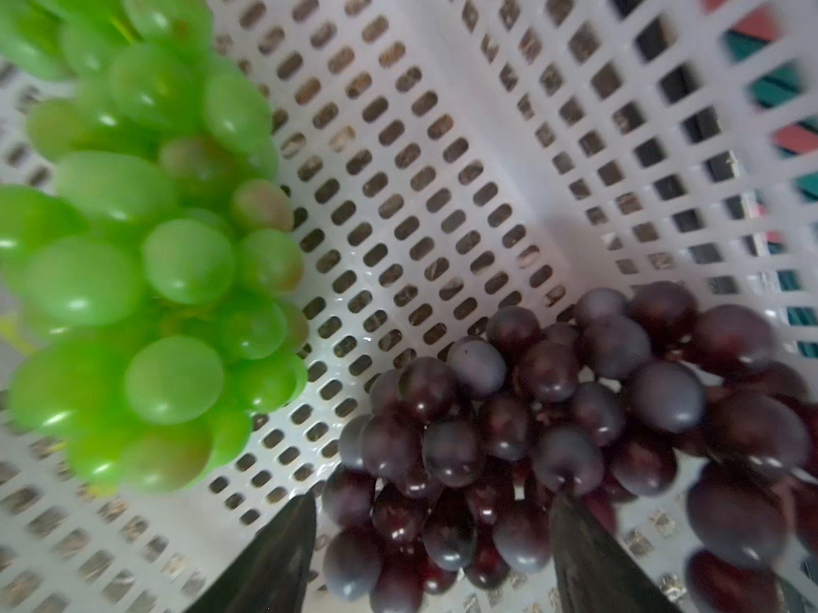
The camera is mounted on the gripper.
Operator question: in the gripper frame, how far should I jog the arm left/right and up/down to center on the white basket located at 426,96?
Left by 0.1 inches, then up by 3.9 inches
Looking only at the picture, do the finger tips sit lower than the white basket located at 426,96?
Yes
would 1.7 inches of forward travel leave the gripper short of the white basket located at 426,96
Yes
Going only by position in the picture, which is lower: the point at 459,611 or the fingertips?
The point at 459,611
